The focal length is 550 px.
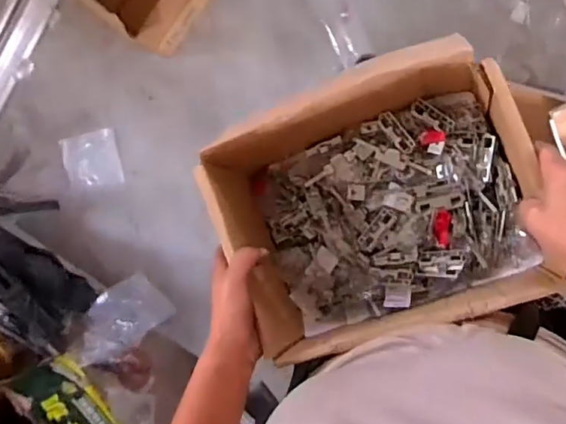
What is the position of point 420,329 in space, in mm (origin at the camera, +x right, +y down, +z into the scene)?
(131, 112, 507)

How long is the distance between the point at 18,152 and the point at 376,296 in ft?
4.74

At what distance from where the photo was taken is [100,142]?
1.66 meters

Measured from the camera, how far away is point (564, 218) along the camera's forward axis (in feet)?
1.45

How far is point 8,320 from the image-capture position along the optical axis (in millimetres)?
1552

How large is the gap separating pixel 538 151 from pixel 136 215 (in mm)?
1303

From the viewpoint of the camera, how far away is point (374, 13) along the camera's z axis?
1459mm

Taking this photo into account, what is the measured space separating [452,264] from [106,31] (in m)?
1.52

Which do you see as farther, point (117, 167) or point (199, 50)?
point (117, 167)

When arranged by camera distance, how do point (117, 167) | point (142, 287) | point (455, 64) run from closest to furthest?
point (455, 64) < point (142, 287) < point (117, 167)

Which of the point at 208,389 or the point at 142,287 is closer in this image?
the point at 208,389

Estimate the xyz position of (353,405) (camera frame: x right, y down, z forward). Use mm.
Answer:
(45, 122, 339)

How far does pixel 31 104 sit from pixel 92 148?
252 mm

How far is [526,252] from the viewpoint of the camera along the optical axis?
1.878 ft

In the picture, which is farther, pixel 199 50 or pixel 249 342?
pixel 199 50

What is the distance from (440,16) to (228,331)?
47.41 inches

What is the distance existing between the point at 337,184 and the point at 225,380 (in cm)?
25.5

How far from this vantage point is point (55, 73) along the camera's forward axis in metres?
1.74

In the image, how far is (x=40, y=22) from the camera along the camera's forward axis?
169.7 cm

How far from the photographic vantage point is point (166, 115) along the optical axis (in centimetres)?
154.6

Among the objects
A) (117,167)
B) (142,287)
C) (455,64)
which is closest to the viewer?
(455,64)

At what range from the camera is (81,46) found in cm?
174.8

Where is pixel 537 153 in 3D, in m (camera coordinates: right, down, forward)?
(0.231, -0.054, 0.479)
